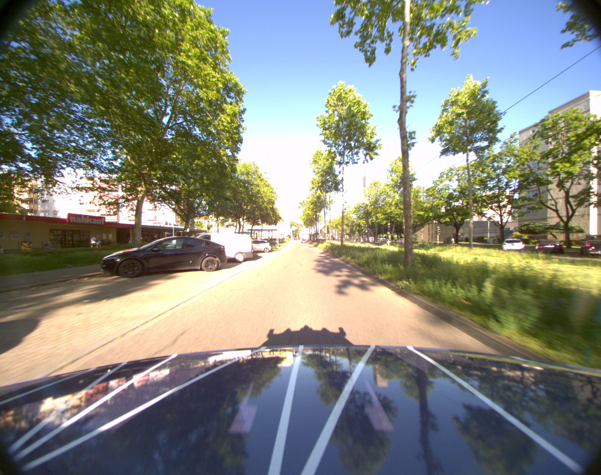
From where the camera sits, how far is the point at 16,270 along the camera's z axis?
8334mm

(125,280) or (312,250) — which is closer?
(125,280)

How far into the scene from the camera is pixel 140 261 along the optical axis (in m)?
8.11

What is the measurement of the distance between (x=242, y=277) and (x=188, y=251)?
2623 millimetres

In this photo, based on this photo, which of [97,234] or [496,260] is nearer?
[496,260]

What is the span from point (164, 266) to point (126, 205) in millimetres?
26852

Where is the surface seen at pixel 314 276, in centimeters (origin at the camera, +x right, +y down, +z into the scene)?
(54, 158, 904)

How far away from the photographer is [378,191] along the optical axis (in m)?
42.6

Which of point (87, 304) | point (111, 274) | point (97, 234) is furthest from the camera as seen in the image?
point (97, 234)

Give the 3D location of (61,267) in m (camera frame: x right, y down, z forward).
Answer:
(-11.39, 1.30, 10.00)

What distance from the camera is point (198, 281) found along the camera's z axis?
8377 millimetres

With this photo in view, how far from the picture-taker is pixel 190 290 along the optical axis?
7028mm

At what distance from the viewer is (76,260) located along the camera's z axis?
12256mm

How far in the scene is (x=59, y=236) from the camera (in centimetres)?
2671

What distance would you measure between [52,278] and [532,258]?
2360cm

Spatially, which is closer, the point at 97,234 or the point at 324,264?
the point at 324,264

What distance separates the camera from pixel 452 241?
44.5 m

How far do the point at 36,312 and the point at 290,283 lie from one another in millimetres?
6427

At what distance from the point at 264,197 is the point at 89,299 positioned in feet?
136

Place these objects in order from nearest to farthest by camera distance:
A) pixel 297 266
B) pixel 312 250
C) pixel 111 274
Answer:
pixel 111 274 → pixel 297 266 → pixel 312 250

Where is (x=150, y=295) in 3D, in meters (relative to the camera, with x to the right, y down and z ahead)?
(-4.50, 1.65, 6.27)

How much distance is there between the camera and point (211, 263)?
996 centimetres

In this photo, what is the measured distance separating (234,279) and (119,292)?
3.71m
